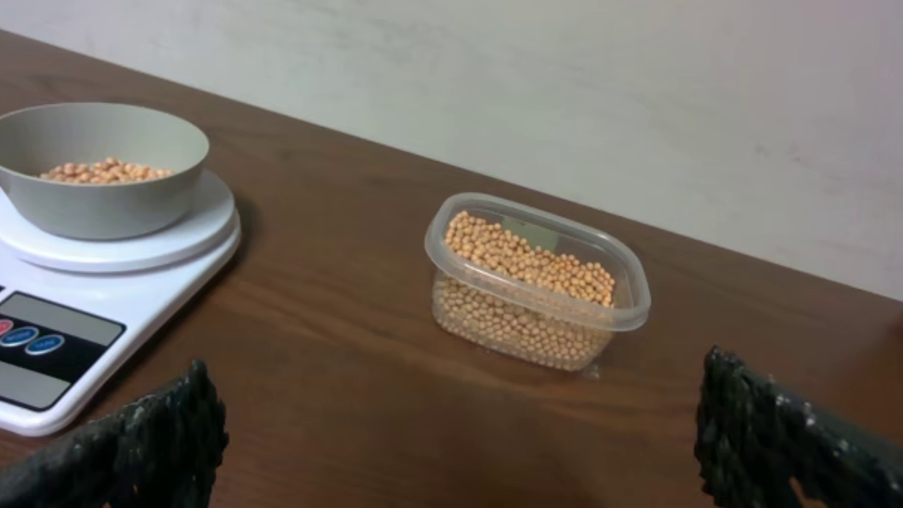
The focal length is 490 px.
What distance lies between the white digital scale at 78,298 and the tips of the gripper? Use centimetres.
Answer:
The gap is 27.2 centimetres.
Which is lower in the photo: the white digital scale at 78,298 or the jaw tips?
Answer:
In the photo, the jaw tips appear lower than the white digital scale at 78,298.
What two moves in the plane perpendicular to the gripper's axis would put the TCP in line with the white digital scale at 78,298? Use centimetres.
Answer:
You'd move 21.0 centimetres left and 7.2 centimetres down.
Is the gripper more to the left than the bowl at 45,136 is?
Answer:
No
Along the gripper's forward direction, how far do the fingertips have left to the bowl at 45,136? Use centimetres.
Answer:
Approximately 24.0 centimetres.
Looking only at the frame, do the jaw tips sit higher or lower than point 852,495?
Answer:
In the frame, the jaw tips appear higher than point 852,495.
